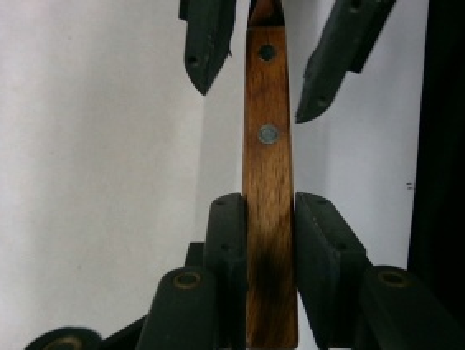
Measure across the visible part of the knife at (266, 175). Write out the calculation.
True span: about 1.2 cm
Edges: (242, 176), (290, 175)
Span in the image = sqrt((290 - 242)^2 + (176 - 175)^2) = 48 px
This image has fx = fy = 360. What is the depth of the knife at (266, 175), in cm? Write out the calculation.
Depth = focal length * true span / span in the image = 360 * 1.2 / 48 = 9.0 cm
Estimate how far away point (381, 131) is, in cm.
14.8
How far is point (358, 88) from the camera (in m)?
0.150
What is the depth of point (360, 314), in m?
0.069
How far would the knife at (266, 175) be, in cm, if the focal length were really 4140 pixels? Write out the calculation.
Depth = focal length * true span / span in the image = 4140 * 1.2 / 48 = 103.5 cm
